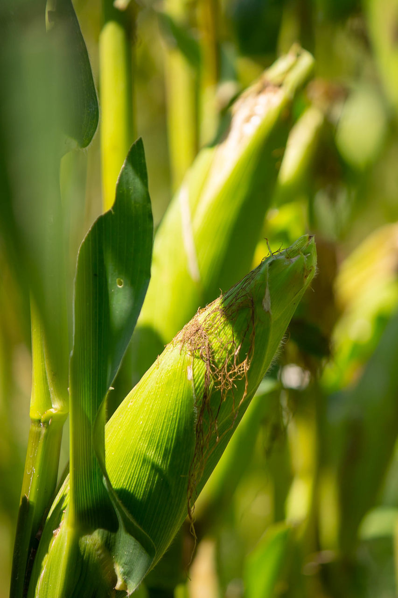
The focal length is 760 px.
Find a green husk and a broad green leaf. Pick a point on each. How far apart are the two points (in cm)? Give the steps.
Green husk: at (219, 210), depth: about 49.8 cm
Broad green leaf: at (87, 390), depth: about 38.1 cm
Difference across the image: about 12.5 cm
Depth difference = 49.8 - 38.1 = 11.7 cm
Distance = sqrt(difference across the image^2 + depth difference^2) = sqrt(12.5^2 + 11.7^2) = 17.1 cm
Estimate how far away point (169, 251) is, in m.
0.510
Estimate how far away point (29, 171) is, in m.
0.362
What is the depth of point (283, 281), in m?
0.386
